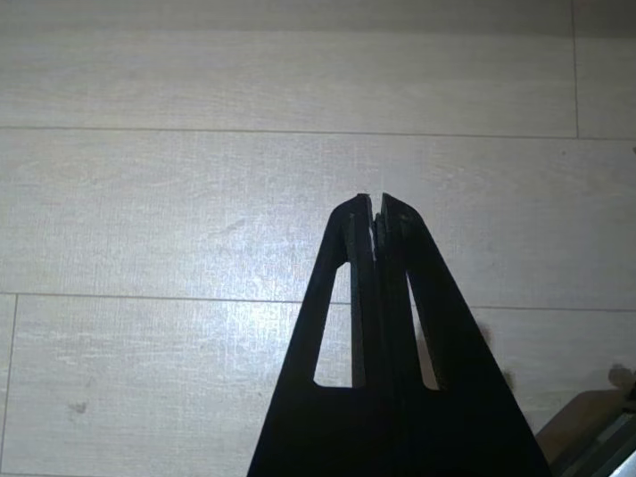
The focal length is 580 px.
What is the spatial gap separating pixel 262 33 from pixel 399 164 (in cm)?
22.7

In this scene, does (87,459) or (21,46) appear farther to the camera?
(21,46)

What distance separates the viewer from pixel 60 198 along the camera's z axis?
67.4cm

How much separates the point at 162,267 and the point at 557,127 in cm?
48.1

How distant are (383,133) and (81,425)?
472mm

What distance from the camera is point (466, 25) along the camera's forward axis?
26.94 inches

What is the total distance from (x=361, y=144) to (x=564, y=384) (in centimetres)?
34.9

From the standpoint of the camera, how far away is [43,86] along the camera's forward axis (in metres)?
0.693

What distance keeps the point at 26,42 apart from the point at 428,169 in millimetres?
508

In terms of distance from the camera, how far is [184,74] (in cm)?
68.9

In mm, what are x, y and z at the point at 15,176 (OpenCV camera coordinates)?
(-355, -74, 680)

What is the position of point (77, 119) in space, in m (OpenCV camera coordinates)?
(-0.285, -0.142, 0.686)

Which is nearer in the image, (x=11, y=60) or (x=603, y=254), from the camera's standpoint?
(x=603, y=254)

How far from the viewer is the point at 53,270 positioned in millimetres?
663

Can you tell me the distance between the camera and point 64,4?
0.705 meters

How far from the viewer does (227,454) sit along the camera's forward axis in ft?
2.061

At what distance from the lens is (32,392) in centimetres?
64.5

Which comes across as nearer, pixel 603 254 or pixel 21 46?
pixel 603 254

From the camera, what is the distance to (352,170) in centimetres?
66.7

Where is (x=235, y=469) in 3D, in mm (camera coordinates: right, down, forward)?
(-88, 249, 625)

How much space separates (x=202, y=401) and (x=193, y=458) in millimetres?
62
